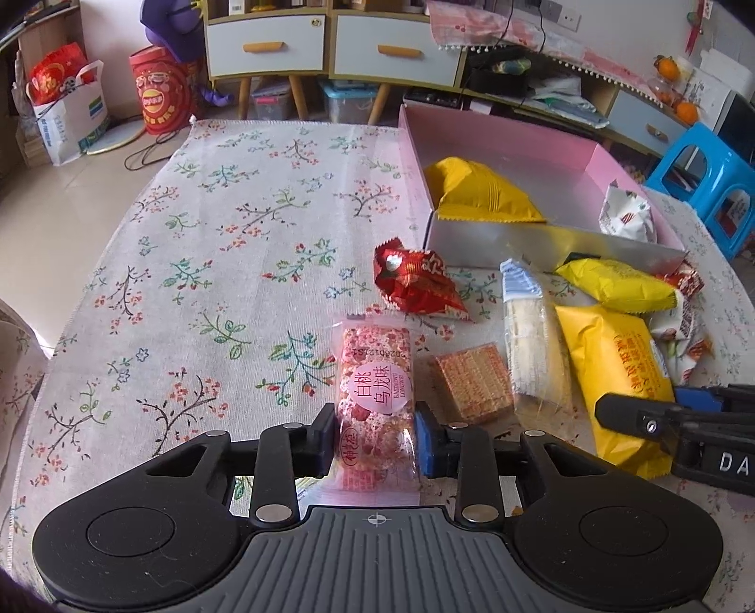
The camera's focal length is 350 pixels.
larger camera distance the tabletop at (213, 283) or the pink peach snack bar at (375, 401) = tabletop
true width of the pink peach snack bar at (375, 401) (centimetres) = 3.1
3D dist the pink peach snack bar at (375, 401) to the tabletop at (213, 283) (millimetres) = 146
